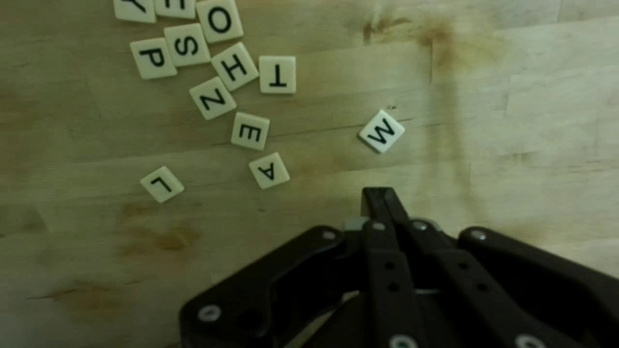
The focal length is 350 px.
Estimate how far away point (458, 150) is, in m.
0.21
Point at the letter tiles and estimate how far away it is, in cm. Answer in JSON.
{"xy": [186, 44], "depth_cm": 17.6}
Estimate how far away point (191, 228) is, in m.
0.23
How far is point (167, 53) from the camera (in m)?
0.18
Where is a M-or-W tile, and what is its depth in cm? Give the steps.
Pixel: (381, 131)
Endpoints: (369, 145), (394, 119)
Apparent span = sqrt((394 - 369)**2 + (145 - 119)**2) = 36 px
Actual span ~ 2.0 cm
Depth = focal length * actual span / apparent span = 350 * 2.0 / 36 = 19.4 cm
